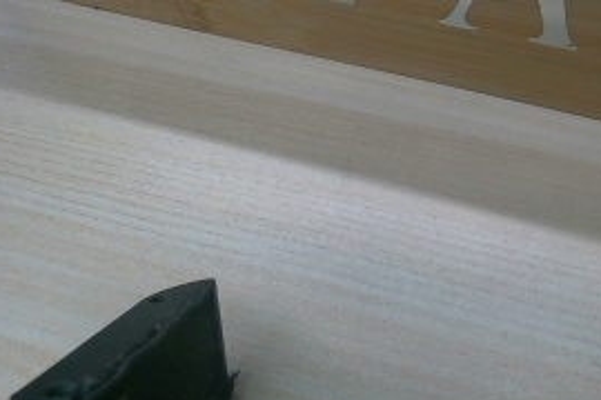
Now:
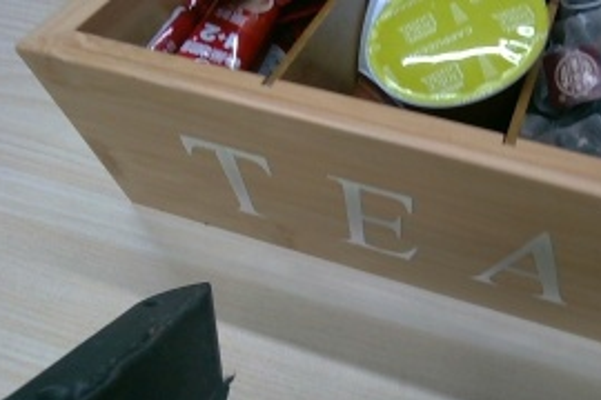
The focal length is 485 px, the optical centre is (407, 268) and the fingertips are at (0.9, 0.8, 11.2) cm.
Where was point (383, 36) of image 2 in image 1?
out of view
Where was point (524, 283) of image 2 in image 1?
[516, 18]
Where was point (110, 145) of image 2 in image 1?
out of view
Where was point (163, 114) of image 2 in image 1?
out of view
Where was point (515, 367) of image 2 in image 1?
[505, 155]
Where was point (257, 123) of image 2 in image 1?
out of view
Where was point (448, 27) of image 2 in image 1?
out of view
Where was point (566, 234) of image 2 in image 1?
out of view
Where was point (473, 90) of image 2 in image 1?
out of view
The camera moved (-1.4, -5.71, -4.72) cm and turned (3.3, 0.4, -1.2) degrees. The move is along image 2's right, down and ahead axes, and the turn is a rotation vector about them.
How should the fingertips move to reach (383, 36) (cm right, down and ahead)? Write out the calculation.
In image 1: out of view, so can't triangulate
Estimated depth ≈ 14.6 cm
Right of the camera = (x − centre x) × depth / focal length = (383 − 407) × 14.6 / 485 = -0.7 cm
Down from the camera = (y − centre y) × depth / focal length = (36 − 268) × 14.6 / 485 = -7.0 cm
Offset = (right, down, depth) − fingertips = (-0.7, -7.0, 14.6) − (0.9, 0.8, 11.2) = (-1.6, -7.8, 3.4) cm
Is that point where the fingertips would close? no
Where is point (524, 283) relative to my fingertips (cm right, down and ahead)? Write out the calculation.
In image 1: (516, 18)
Lens distortion: small
Corrected for the turn = (516, 18) rotated by (-3.3, -0.4, 1.2) degrees = (514, 55)
Disparity in y = 55 − 283 = -228 px
Pixels from centre = 55 − 268 = -213 px
Depth = (focal length × move down − pixels from centre × move ahead) / disparity = (485 × (-5.71) − (-213) × (-4.72)) / (-228) = (-2769.35 − 1005.36) / (-228) = -3774.71 / (-228) = 16.6 cm
Right of the camera = (x − centre x) × depth / focal length = (524 − 407) × 16.6 / 485 = 4.0 cm
Down from the camera = (y − centre y) × depth / focal length = (283 − 268) × 16.6 / 485 = 0.5 cm
Offset = (right, down, depth) − fingertips = (4.0, 0.5, 16.6) − (0.9, 0.8, 11.2) = (3.1, -0.3, 5.4) cm
Is that point where the fingertips would close? no
